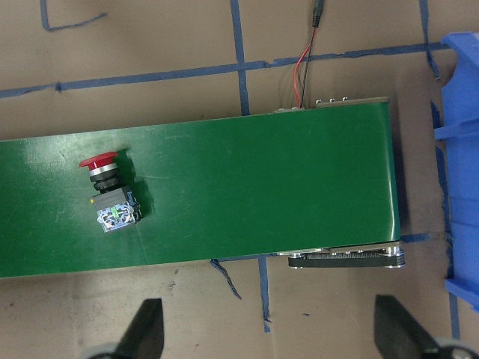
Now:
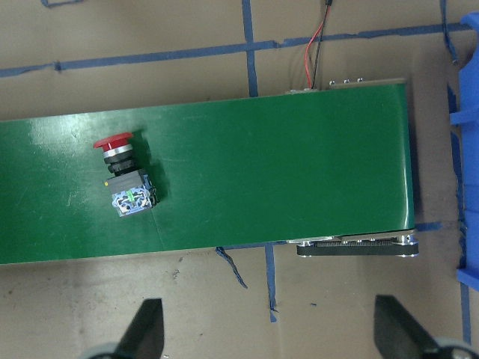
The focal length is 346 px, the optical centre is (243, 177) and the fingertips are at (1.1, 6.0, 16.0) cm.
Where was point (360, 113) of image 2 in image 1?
[345, 130]
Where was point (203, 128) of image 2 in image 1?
[184, 146]
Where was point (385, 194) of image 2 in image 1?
[371, 207]
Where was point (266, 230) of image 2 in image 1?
[247, 244]
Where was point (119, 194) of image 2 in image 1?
[104, 211]
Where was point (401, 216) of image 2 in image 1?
[387, 228]
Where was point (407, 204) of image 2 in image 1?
[393, 216]
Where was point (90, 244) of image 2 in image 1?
[77, 259]
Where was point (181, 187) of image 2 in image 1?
[164, 203]
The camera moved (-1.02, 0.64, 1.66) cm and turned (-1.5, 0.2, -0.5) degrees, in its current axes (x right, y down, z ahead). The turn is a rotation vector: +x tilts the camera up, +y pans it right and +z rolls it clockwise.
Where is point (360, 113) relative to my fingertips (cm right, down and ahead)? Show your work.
In image 1: (345, 130)
Lens distortion: small
Without the rotation = (345, 130) rotated by (1.5, -0.2, 0.5) degrees = (345, 122)
Parallax in x = 345 - 360 = -15 px
Pixels from centre = 345 - 243 = 102 px
Depth = (focal length * move right - pixels from centre * move ahead) / parallax = (346 * (-1.02) - 102 * 1.66) / (-15) = (-352.92 - 169.32) / (-15) = -522.24 / (-15) = 34.8 cm
Right of the camera = (x - centre x) * depth / focal length = (360 - 243) * 34.8 / 346 = 11.8 cm
Down from the camera = (y - centre y) * depth / focal length = (113 - 177) * 34.8 / 346 = -6.4 cm
Offset = (right, down, depth) - fingertips = (11.8, -6.4, 34.8) - (1.1, 6.0, 16.0) = (10.7, -12.4, 18.8) cm
Between the fingers? no
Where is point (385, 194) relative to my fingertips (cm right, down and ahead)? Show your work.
In image 1: (371, 207)
Lens distortion: small
Without the rotation = (371, 207) rotated by (1.5, -0.2, 0.5) degrees = (369, 199)
Parallax in x = 369 - 385 = -16 px
Pixels from centre = 369 - 243 = 126 px
Depth = (focal length * move right - pixels from centre * move ahead) / parallax = (346 * (-1.02) - 126 * 1.66) / (-16) = (-352.92 - 209.16) / (-16) = -562.08 / (-16) = 35.1 cm
Right of the camera = (x - centre x) * depth / focal length = (385 - 243) * 35.1 / 346 = 14.4 cm
Down from the camera = (y - centre y) * depth / focal length = (194 - 177) * 35.1 / 346 = 1.7 cm
Offset = (right, down, depth) - fingertips = (14.4, 1.7, 35.1) - (1.1, 6.0, 16.0) = (13.3, -4.3, 19.1) cm
Between the fingers? no
